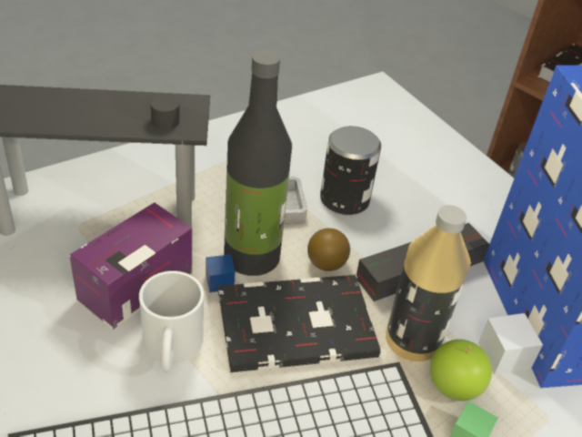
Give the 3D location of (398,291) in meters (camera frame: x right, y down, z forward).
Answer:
(0.123, 0.084, 0.849)

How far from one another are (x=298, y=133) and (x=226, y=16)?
6.975 feet

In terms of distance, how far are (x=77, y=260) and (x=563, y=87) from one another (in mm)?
572

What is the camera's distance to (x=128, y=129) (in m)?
0.892

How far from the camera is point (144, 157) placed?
1.125 m

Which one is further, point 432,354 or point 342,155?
point 342,155

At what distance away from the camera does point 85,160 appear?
110.7 centimetres

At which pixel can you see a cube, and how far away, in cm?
(510, 343), 85.8 cm

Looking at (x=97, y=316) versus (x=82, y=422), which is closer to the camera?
(x=82, y=422)

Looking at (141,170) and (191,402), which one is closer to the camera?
(191,402)

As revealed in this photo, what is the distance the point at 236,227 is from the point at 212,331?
0.130 m

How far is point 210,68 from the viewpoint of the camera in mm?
2869

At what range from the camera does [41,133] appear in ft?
2.861

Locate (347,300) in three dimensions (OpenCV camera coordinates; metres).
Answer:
(0.071, 0.103, 0.931)

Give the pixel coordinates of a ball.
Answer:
[328, 249]

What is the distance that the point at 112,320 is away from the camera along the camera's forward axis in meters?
0.870

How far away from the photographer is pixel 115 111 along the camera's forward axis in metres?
0.916

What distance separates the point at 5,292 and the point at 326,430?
0.427m

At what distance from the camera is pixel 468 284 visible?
0.988 m
